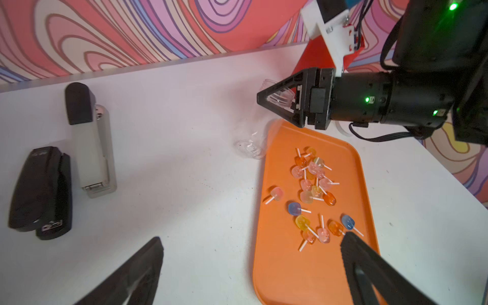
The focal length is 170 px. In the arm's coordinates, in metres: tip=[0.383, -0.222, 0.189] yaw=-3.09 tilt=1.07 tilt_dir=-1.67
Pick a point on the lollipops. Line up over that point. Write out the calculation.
Lollipops: pixel (314, 190)
Where the gripper would land: (210, 259)
Error right in the image ≈ 0.181 m
Error up in the image ≈ 0.106 m
Image right, in the arm's axes = (cos(yaw), sin(yaw)) = (cos(-3.09), sin(-3.09)) = (-0.999, -0.052)
Image up, in the arm's axes = (-sin(yaw), cos(yaw)) = (0.052, -0.999)
Move = error right · image right + error up · image up = 0.181 · (-0.999, -0.052) + 0.106 · (0.052, -0.999) = (-0.175, -0.115) m
Target = tip + move = (0.383, -0.222) + (-0.175, -0.115) = (0.208, -0.337) m
Distance to move = √((-0.175)² + (-0.115)²) = 0.209 m
Lined up before the move (within 0.02 m)? 0.209 ≥ 0.02, so no
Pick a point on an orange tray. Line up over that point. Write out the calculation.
Orange tray: pixel (303, 272)
Where the gripper would land: (210, 259)
Error right in the image ≈ 0.138 m
Error up in the image ≈ -0.014 m
Image right, in the arm's axes = (cos(yaw), sin(yaw)) = (cos(-3.09), sin(-3.09)) = (-0.999, -0.052)
Image up, in the arm's axes = (-sin(yaw), cos(yaw)) = (0.052, -0.999)
Move = error right · image right + error up · image up = 0.138 · (-0.999, -0.052) + (-0.014) · (0.052, -0.999) = (-0.139, 0.007) m
Target = tip + move = (0.383, -0.222) + (-0.139, 0.007) = (0.244, -0.215) m
Distance to move = √((-0.139)² + 0.007²) = 0.139 m
Lined up before the move (within 0.02 m)? 0.139 ≥ 0.02, so no
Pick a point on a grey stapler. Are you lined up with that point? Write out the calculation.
Grey stapler: pixel (91, 158)
Where the gripper would land: (210, 259)
Error right in the image ≈ -0.168 m
Error up in the image ≈ 0.102 m
Image right, in the arm's axes = (cos(yaw), sin(yaw)) = (cos(-3.09), sin(-3.09)) = (-0.999, -0.052)
Image up, in the arm's axes = (-sin(yaw), cos(yaw)) = (0.052, -0.999)
Move = error right · image right + error up · image up = -0.168 · (-0.999, -0.052) + 0.102 · (0.052, -0.999) = (0.173, -0.093) m
Target = tip + move = (0.383, -0.222) + (0.173, -0.093) = (0.556, -0.315) m
Distance to move = √(0.173² + (-0.093)²) = 0.196 m
Lined up (within 0.02 m)? 0.196 ≥ 0.02, so no
